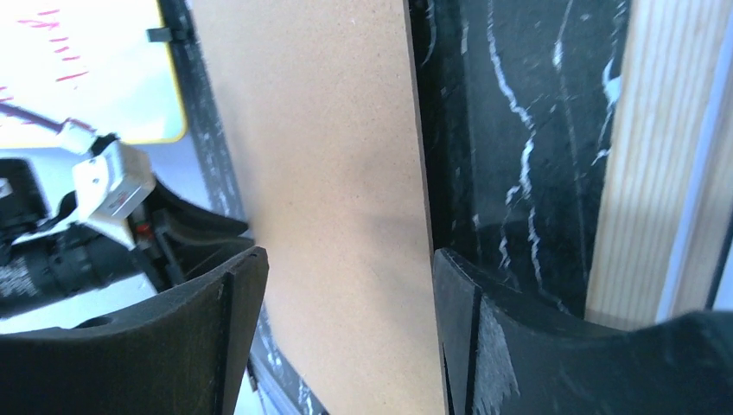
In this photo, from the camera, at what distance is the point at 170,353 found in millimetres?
75

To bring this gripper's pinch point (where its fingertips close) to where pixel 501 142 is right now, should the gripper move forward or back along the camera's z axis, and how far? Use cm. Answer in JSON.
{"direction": "back", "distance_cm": 2.4}

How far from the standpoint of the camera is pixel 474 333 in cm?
9.3

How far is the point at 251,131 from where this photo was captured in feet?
1.022

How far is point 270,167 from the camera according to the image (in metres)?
0.301

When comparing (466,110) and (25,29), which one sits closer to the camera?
(466,110)

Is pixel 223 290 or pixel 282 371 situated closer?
pixel 223 290

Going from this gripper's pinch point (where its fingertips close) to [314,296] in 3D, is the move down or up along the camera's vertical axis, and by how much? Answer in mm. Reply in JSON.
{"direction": "down", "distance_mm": 51}

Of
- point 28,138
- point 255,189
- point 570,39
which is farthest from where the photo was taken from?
point 28,138

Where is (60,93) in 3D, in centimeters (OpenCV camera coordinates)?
(-35.2, -13.5, 42.6)

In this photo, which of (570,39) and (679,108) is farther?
(570,39)

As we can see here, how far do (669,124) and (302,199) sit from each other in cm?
22.0

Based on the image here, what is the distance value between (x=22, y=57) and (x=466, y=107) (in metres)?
0.516

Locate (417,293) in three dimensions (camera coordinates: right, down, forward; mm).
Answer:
(25, 40, 184)

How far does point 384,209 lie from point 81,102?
1.431 ft

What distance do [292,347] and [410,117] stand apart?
33.5cm

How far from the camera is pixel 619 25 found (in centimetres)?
9.0

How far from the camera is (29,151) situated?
479 mm

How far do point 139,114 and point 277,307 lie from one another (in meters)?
0.279

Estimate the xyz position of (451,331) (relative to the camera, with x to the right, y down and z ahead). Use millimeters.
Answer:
(26, 38, 117)

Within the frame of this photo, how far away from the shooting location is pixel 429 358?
0.631 feet

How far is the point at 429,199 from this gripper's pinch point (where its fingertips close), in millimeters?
44

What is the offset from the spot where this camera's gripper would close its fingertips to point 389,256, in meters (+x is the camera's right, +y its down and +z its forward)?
(0.019, 0.006, 0.046)

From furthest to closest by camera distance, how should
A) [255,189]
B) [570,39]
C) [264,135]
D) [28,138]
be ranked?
[28,138], [255,189], [264,135], [570,39]

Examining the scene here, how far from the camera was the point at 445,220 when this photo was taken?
158 millimetres

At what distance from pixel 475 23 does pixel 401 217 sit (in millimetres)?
87

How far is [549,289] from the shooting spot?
126 millimetres
